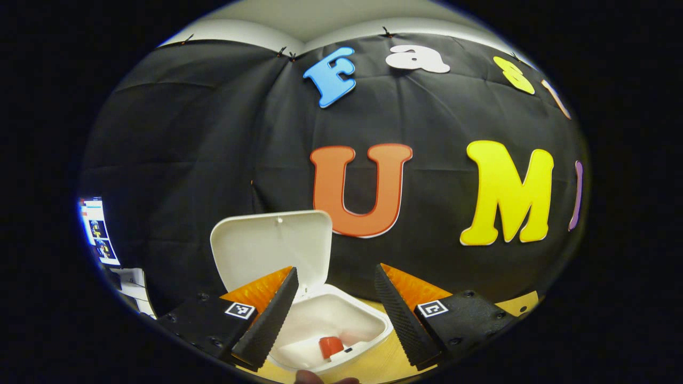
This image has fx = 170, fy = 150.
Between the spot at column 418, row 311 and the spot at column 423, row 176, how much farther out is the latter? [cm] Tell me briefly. Around 33.0 cm deeper.
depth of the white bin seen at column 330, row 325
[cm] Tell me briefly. 25.3 cm, roughly.
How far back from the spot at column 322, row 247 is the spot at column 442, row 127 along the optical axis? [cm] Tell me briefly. That's about 9.2 cm.
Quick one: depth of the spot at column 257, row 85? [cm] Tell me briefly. About 54.2 cm from the camera.
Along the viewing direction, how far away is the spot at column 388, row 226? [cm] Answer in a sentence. The camera is 42.8 cm from the spot at column 388, row 226.
